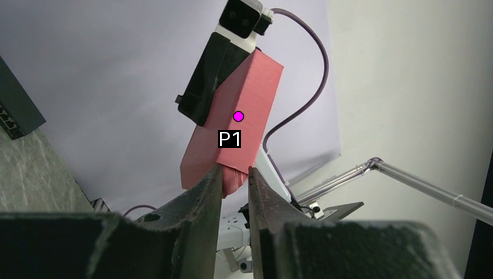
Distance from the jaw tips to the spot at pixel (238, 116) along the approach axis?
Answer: 3.1 cm
